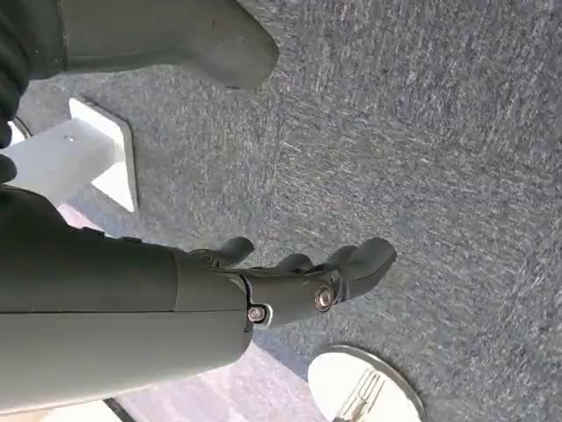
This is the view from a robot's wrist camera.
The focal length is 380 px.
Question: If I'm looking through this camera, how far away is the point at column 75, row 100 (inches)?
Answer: Approximately 42.3in

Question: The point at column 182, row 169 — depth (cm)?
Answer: Approximately 95.9cm

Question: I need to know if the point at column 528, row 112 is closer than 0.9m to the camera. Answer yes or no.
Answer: Yes

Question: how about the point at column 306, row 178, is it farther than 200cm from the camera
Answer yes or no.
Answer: No

